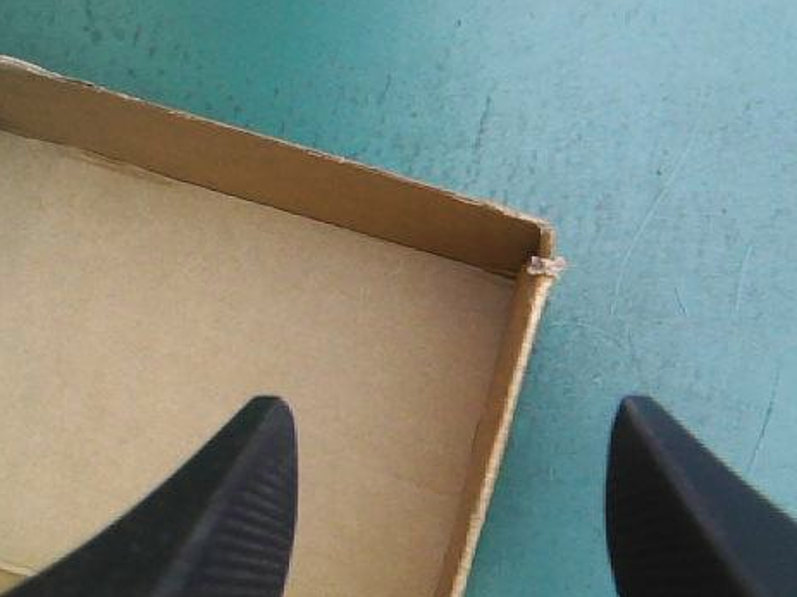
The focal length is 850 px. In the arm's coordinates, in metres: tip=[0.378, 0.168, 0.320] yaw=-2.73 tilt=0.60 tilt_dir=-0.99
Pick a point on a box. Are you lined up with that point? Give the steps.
Box: pixel (119, 265)
Where the gripper would land if lowered vertically: (499, 443)
Offset right in the picture ≈ -0.168 m
Offset up in the picture ≈ 0.073 m
Picture right, in the arm's axes = (cos(yaw), sin(yaw)) = (cos(-2.73), sin(-2.73)) = (-0.916, -0.400)
Picture up, in the arm's axes = (-sin(yaw), cos(yaw)) = (0.400, -0.916)
Move = offset right × picture right + offset up × picture up = -0.168 × (-0.916, -0.400) + 0.073 × (0.400, -0.916) = (0.183, 0.000) m
Goal = tip + move = (0.378, 0.168) + (0.183, 0.000) = (0.561, 0.168) m
Distance to move = √(0.183² + 0.000²) = 0.183 m
Lined up (within 0.02 m)? 0.183 ≥ 0.02, so no
